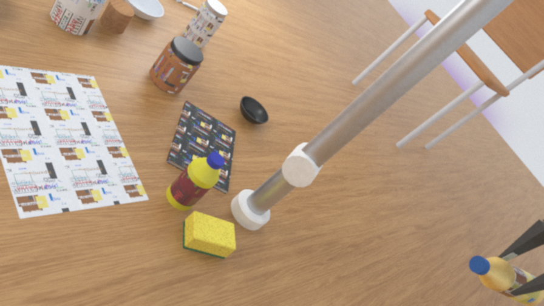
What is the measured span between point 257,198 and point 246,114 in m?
0.323

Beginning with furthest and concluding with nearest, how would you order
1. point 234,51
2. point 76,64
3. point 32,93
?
point 234,51
point 76,64
point 32,93

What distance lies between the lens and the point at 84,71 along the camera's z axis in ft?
2.685

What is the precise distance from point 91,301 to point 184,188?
0.786 ft

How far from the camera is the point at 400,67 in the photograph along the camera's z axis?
25.01 inches

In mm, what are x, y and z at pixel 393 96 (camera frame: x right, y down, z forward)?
(196, -91, 655)

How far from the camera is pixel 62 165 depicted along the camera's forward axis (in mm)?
657

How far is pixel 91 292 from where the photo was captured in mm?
565

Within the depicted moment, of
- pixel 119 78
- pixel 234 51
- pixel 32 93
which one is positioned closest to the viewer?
pixel 32 93

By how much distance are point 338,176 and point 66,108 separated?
2.646 feet

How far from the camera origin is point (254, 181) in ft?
3.177

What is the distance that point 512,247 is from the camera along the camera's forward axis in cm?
71.8

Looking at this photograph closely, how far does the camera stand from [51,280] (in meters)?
0.540

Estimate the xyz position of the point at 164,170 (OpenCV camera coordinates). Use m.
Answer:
(-0.211, 0.034, 0.799)

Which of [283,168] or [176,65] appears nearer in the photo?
[283,168]

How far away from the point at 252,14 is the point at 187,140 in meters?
0.936

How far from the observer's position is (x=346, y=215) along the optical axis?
1.157 meters

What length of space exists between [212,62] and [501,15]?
1504mm

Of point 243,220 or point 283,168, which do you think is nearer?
point 283,168

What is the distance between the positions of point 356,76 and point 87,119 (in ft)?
5.199

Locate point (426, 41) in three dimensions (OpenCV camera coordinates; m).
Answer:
(0.233, -0.168, 0.611)

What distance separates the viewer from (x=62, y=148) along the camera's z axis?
67.6 cm
